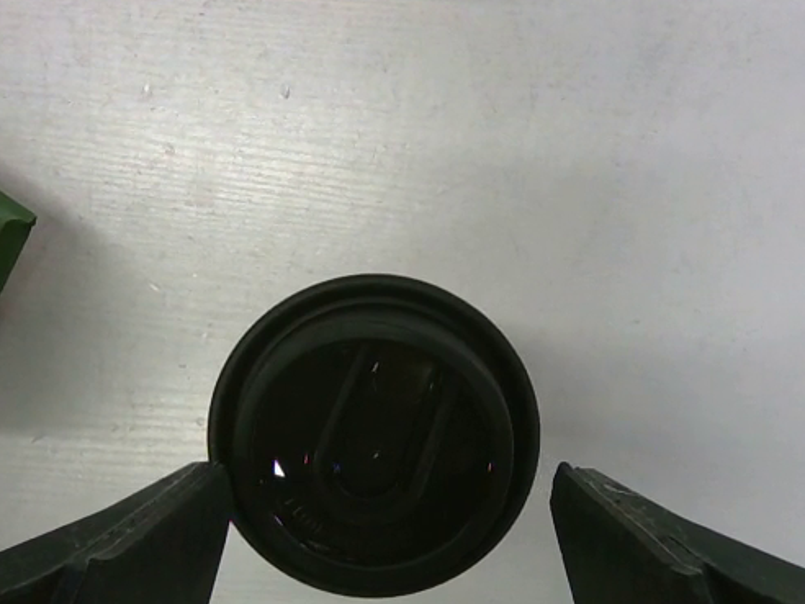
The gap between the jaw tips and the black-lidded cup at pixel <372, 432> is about 0.9 cm.
